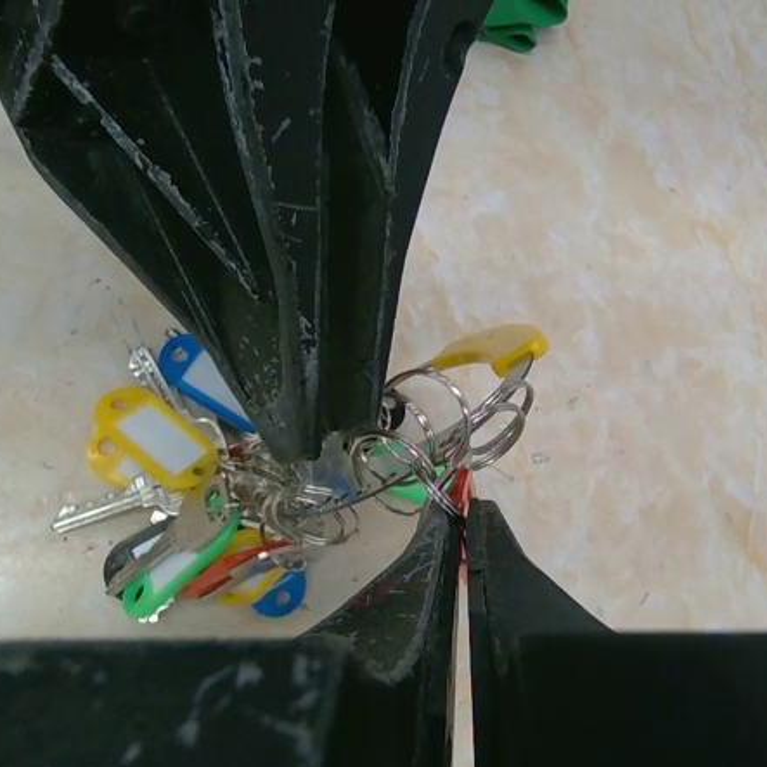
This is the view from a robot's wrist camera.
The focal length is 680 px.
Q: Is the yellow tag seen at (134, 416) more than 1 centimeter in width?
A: Yes.
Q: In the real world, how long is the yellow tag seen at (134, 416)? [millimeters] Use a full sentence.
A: The overall length of the yellow tag seen at (134, 416) works out to 46 millimeters.
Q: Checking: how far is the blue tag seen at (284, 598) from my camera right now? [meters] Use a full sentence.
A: From where the picture was taken, the blue tag seen at (284, 598) is about 0.248 meters away.
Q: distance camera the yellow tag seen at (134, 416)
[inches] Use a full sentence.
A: In camera coordinates, the yellow tag seen at (134, 416) has a depth of 9.2 inches.
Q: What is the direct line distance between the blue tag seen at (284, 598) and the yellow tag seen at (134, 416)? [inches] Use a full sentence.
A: The distance separating the blue tag seen at (284, 598) and the yellow tag seen at (134, 416) is roughly 3.3 inches.
